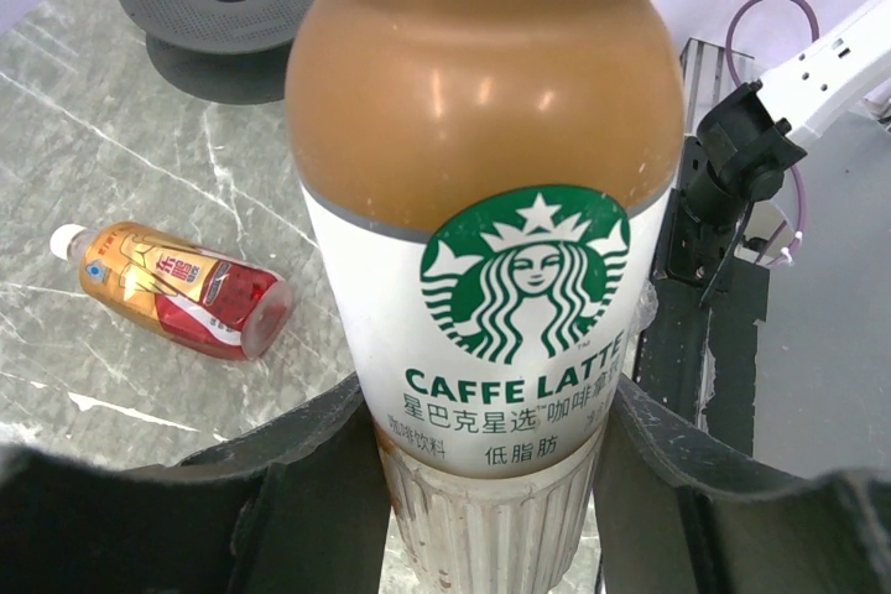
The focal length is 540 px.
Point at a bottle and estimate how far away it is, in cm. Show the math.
Pixel: (212, 302)
Opposite edges: (49, 244), (280, 328)
Size in the image = sqrt((280 - 49)**2 + (328 - 244)**2) = 246 px
Real size ~ 18.6 cm
Distance = focal length * real size / size in the image = 540 * 18.6 / 246 = 40.8 cm
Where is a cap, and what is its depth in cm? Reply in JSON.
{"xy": [69, 229], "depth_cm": 41.8}
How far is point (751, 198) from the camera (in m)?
0.488
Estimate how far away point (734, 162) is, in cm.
46.7
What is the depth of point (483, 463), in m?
0.092
